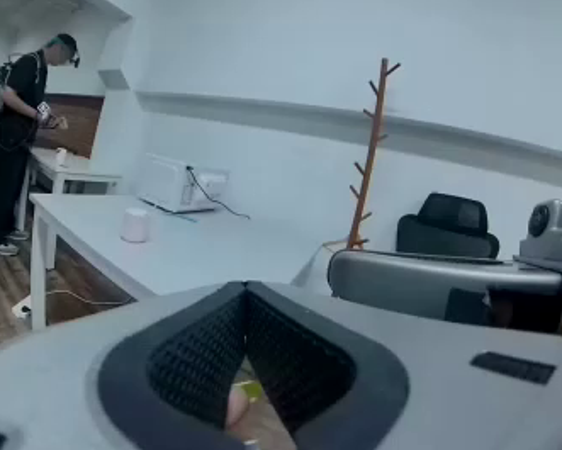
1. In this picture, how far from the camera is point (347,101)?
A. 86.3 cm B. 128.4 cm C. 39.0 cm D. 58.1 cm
B. 128.4 cm
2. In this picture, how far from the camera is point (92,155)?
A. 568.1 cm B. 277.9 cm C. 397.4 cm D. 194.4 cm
D. 194.4 cm
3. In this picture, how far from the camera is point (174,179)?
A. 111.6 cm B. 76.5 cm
A. 111.6 cm
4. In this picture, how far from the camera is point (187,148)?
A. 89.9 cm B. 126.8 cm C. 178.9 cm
C. 178.9 cm
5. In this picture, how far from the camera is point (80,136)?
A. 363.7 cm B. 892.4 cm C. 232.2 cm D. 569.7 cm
C. 232.2 cm
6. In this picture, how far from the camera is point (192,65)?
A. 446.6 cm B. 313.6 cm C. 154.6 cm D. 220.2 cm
C. 154.6 cm
